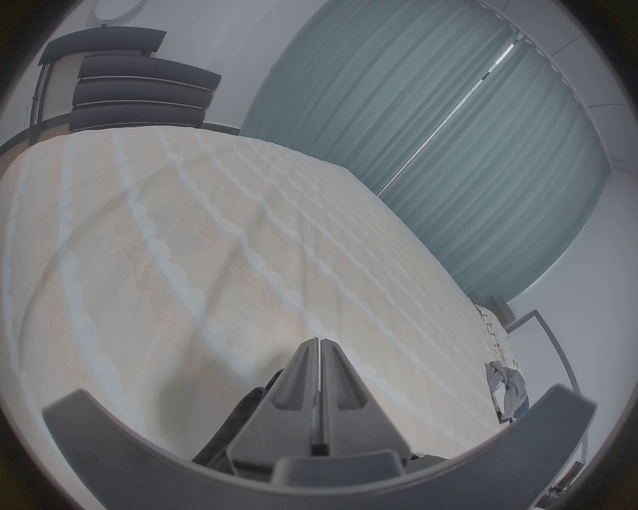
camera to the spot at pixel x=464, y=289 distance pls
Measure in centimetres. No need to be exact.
129 centimetres
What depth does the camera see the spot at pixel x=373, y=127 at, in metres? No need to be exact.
1.12 metres
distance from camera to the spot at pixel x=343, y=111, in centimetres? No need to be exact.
115 centimetres
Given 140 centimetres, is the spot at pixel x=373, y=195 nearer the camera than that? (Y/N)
Y
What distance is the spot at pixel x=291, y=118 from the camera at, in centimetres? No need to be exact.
133 centimetres
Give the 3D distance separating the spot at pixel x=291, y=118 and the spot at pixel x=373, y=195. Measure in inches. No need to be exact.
44 inches
